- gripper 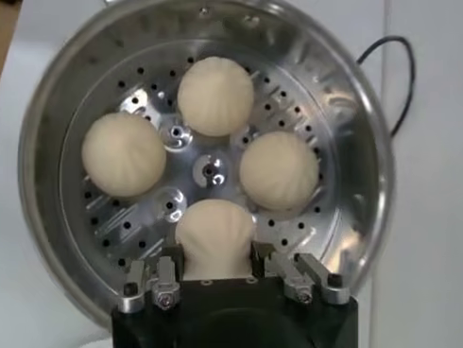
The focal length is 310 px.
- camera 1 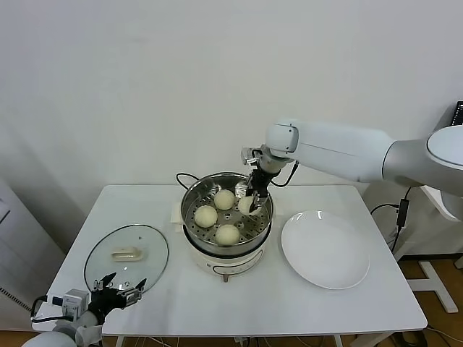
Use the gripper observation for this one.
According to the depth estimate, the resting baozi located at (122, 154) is 0.262 meters from the camera.
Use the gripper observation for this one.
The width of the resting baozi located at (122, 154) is 0.074 meters.
